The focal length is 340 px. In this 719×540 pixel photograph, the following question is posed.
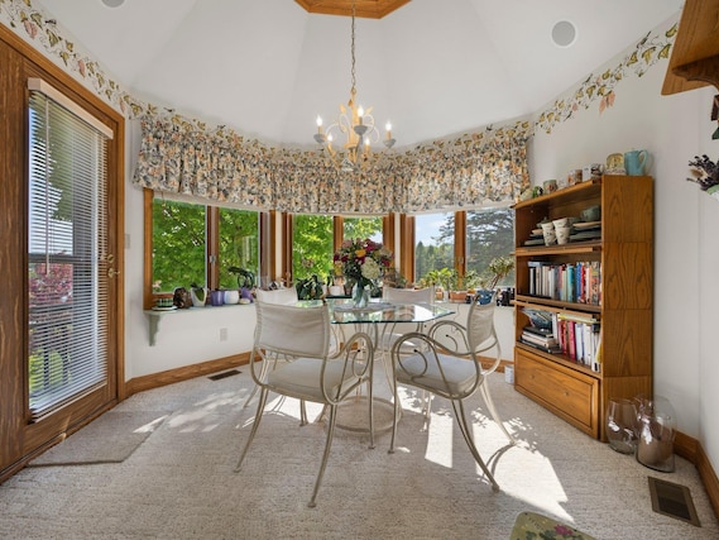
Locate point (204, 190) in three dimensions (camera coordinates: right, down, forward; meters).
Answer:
(-1.54, -0.79, 3.37)

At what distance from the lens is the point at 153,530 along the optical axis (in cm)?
143

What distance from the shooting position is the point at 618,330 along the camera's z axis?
7.26ft

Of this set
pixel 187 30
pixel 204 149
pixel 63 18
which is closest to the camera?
pixel 63 18

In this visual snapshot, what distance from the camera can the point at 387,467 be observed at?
1898mm

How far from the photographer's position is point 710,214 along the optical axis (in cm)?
180

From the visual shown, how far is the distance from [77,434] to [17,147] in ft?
5.88

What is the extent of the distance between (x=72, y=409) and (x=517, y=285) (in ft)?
11.5

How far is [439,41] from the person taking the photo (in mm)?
3220

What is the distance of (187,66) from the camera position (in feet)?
9.88

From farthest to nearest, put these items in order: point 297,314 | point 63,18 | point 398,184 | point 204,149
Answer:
point 398,184 → point 204,149 → point 63,18 → point 297,314

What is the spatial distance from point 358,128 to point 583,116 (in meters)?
1.92

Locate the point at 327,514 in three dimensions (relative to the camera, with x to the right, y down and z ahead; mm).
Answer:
(-144, 1092, 1539)

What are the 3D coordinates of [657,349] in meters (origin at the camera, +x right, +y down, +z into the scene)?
(1.88, 0.50, 2.20)

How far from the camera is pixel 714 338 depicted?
1767mm

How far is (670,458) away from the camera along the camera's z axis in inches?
74.2

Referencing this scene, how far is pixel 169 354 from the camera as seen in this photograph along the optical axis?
10.6 feet

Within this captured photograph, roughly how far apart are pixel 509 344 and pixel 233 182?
10.9 ft

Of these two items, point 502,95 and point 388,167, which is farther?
point 388,167

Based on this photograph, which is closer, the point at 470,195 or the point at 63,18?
the point at 63,18

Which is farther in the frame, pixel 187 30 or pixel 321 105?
pixel 321 105

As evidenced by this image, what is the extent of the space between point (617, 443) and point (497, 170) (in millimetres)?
2523

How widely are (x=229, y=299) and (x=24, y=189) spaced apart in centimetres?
199
